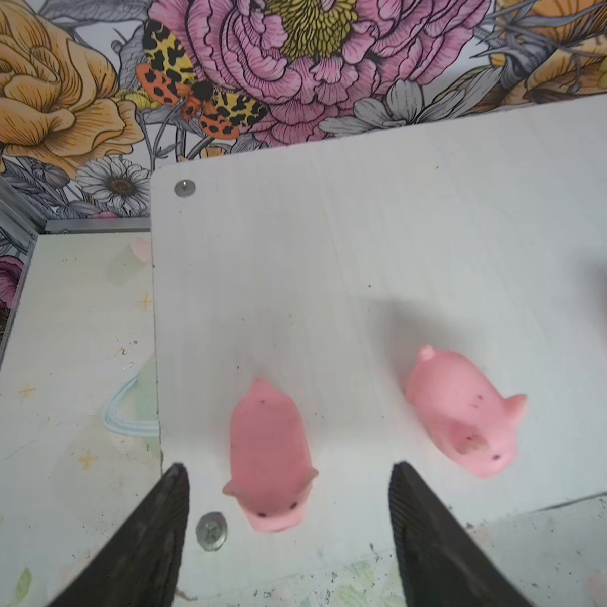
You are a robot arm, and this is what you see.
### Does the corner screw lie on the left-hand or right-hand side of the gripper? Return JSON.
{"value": "left"}

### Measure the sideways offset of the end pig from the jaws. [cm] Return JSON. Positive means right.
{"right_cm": -0.7}

